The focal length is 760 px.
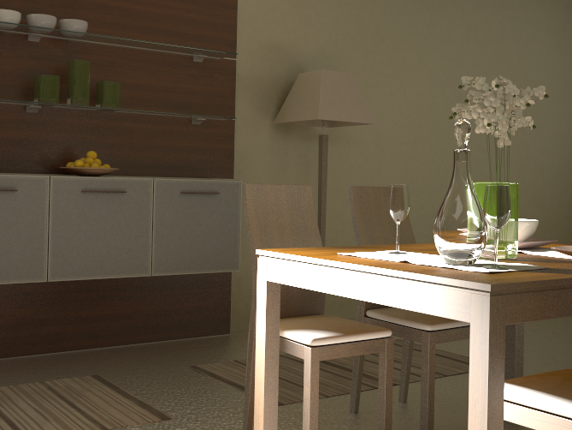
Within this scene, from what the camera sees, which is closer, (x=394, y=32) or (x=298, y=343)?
(x=298, y=343)

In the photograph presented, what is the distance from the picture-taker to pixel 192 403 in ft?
11.6

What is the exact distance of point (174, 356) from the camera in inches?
175

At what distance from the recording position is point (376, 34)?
19.2ft

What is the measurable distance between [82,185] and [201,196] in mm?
756

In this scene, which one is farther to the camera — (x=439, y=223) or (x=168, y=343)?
(x=168, y=343)

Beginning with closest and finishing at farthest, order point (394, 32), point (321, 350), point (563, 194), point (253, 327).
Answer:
point (321, 350), point (253, 327), point (394, 32), point (563, 194)

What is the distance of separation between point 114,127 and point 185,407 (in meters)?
1.88

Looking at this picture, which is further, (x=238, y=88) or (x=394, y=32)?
(x=394, y=32)

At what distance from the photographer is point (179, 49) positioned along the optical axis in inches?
181

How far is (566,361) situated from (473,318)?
10.1ft

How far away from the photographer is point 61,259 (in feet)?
13.3

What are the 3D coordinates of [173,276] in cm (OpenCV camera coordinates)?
(-72, 39, 487)

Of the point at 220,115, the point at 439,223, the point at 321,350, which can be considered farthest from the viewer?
the point at 220,115

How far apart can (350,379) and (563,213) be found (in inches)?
162

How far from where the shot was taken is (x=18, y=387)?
145 inches

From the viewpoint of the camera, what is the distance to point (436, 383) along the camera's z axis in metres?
4.04

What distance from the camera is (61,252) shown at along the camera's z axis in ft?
13.3

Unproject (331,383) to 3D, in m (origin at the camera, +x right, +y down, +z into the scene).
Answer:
(0.23, 0.86, 3.96)

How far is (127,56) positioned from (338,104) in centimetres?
140

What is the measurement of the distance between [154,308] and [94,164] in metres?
1.09

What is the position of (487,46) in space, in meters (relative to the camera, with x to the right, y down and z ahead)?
(1.76, -1.47, 6.64)

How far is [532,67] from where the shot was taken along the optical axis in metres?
7.01
